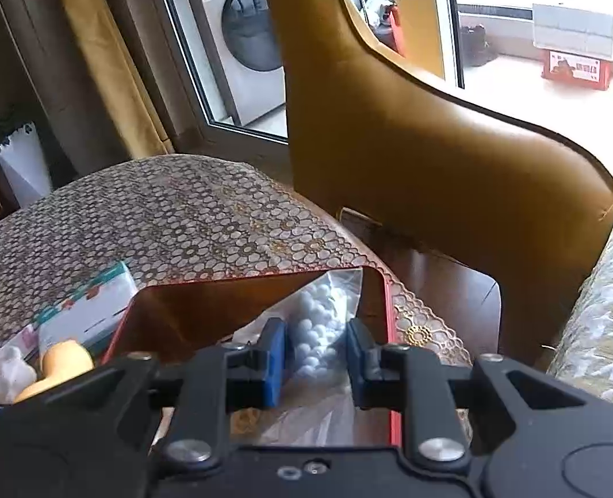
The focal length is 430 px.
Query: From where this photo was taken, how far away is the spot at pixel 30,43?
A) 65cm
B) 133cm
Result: B
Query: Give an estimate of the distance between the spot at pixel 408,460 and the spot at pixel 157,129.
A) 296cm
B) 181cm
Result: B
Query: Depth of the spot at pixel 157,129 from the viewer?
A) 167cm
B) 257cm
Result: A
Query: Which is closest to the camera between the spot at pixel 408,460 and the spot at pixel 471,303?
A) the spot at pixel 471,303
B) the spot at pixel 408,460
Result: B
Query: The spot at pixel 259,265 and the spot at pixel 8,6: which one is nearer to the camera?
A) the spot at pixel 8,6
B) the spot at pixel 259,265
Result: B
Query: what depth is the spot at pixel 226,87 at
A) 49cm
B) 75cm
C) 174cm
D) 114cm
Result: C
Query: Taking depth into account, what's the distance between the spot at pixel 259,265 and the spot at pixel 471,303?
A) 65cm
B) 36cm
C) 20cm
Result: A
